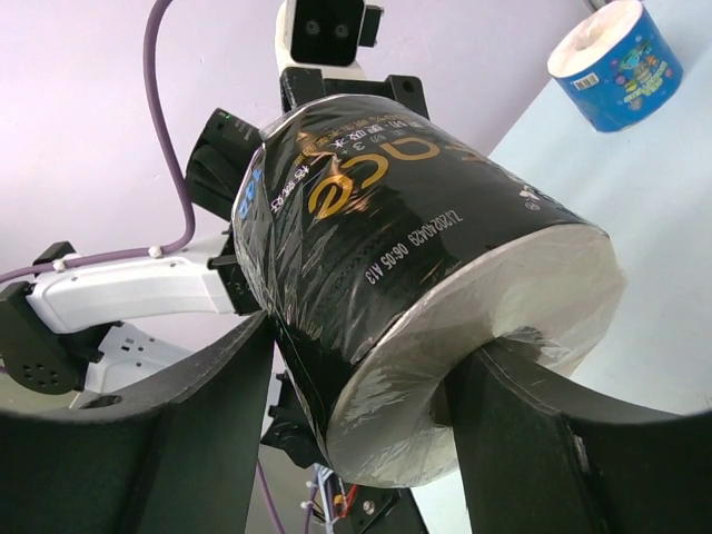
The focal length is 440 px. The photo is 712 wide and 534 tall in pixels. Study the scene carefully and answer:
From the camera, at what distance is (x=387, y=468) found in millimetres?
130

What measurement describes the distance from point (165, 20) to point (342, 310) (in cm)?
67.9

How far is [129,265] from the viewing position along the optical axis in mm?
378

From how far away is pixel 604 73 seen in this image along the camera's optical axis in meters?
0.474

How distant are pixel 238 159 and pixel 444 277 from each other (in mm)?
239

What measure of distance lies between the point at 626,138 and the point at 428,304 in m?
0.536

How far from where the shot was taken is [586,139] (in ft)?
1.852

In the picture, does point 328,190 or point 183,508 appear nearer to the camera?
point 183,508

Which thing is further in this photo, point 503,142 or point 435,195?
point 503,142

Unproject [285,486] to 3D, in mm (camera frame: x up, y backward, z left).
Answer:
(-335, -668, 117)

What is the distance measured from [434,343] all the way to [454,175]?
4.5 centimetres

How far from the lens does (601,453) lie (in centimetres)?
5.0

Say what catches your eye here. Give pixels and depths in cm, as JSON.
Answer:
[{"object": "roll", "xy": [378, 211], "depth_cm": 11.1}]

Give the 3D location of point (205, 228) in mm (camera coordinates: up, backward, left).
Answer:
(69, -726, 260)

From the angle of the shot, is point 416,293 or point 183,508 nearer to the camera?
point 183,508

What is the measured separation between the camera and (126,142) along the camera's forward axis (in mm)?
663

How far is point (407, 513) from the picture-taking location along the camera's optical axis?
0.452 metres

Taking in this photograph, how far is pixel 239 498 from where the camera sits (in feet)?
0.333
